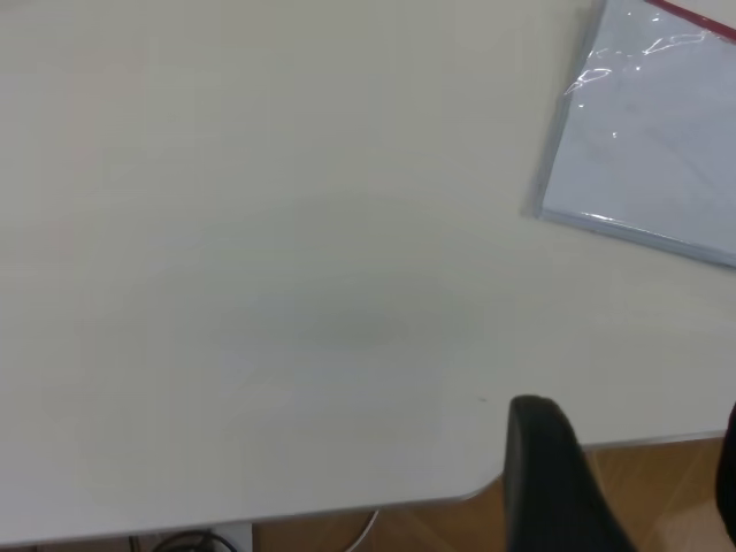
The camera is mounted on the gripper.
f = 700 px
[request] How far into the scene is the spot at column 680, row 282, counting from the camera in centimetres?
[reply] 52.2
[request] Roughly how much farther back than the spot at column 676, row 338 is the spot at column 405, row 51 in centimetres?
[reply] 10.0
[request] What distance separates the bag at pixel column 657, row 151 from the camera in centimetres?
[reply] 56.5
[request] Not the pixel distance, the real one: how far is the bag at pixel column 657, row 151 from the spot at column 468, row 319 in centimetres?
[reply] 21.3
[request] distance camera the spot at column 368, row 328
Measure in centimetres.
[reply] 49.9
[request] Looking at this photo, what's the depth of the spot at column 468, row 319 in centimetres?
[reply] 50.5
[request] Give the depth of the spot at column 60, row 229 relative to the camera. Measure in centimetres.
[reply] 52.3
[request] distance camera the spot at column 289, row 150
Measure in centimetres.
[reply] 55.9
